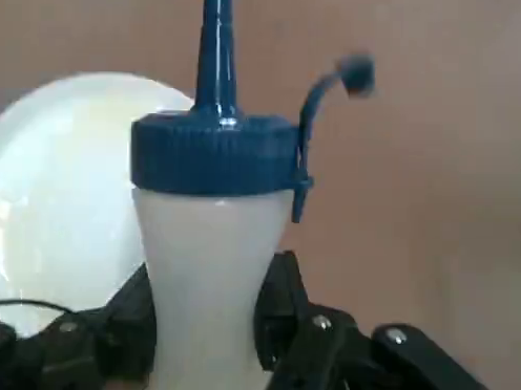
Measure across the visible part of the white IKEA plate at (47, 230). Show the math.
True span ≈ 15.0 cm
Edges: (27, 298), (97, 73)
Apparent span = √((97 - 27)² + (298 - 73)²) = 236 px
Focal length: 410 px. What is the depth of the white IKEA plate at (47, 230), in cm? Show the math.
Depth = focal length · true span / apparent span = 410 · 15.0 / 236 = 26.1 cm
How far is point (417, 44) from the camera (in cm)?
50.6
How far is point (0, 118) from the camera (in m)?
0.250
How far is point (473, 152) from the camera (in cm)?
47.9
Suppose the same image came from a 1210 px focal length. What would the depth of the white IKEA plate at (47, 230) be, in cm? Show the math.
Depth = focal length · true span / apparent span = 1210 · 15.0 / 236 = 76.9 cm
